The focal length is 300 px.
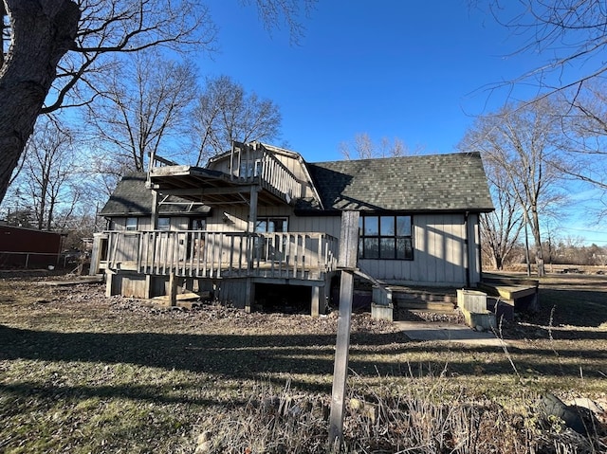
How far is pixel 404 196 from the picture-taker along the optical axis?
37.6 ft

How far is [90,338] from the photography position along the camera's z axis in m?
5.62

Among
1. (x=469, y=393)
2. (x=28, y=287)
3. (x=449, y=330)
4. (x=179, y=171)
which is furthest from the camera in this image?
(x=28, y=287)

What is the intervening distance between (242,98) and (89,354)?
2878 centimetres

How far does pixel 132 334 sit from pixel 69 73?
8470 mm

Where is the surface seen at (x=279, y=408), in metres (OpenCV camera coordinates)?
(-0.24, 1.79, 2.97)

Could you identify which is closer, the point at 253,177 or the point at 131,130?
the point at 253,177

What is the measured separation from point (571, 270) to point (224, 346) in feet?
127

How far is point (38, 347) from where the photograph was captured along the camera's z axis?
5.08 meters

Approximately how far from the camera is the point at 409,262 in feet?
36.0

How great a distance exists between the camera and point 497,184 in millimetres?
31312

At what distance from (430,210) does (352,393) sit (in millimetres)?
8609

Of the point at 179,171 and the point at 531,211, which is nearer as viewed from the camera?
the point at 179,171

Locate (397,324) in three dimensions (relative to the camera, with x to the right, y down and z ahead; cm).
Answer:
(225, 233, 719)

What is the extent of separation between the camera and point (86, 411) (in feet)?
10.7

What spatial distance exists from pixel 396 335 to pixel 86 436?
5284mm

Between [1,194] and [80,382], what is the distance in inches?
97.8

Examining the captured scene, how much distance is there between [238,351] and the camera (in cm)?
519

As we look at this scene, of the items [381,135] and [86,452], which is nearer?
[86,452]

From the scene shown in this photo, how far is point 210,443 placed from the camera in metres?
2.64

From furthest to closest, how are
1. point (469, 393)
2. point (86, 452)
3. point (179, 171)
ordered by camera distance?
point (179, 171) > point (469, 393) > point (86, 452)

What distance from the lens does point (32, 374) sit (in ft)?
13.4

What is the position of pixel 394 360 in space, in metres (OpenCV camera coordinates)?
(1.45, 2.15, 4.83)
